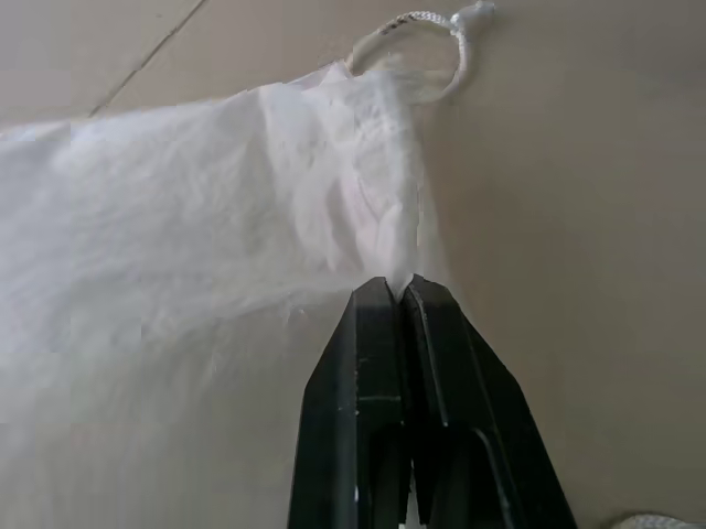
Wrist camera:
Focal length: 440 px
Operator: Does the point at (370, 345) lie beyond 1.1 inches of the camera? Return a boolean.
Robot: True
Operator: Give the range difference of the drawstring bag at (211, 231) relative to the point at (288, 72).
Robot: -1.4 inches
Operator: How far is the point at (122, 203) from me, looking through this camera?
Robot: 5.8 inches
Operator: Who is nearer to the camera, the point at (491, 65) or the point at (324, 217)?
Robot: The point at (324, 217)
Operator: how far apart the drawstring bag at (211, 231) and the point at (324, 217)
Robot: 1.4 inches
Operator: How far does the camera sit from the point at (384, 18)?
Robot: 7.1 inches
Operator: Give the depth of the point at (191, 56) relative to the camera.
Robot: 7.2 inches
